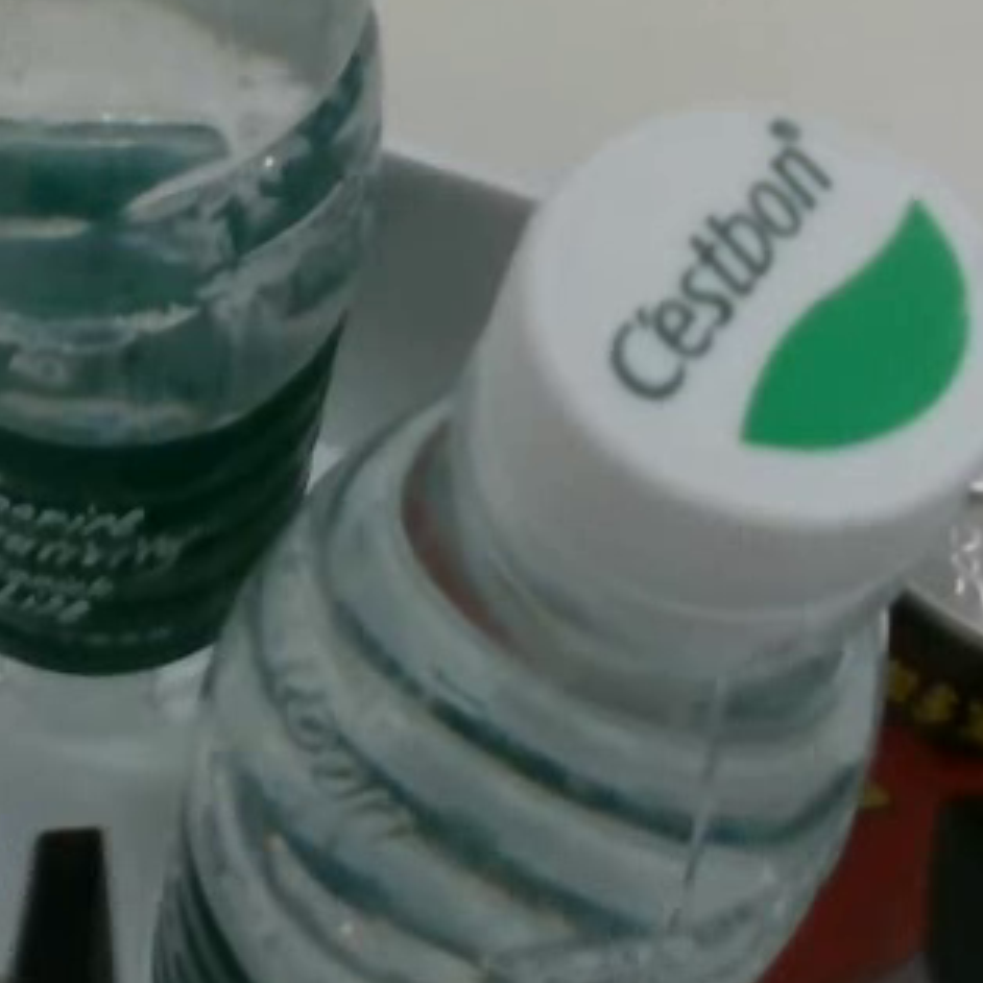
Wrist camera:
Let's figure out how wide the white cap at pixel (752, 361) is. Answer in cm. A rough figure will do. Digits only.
3

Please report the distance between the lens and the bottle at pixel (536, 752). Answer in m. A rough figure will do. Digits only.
0.14

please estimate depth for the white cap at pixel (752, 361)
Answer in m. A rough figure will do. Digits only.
0.11

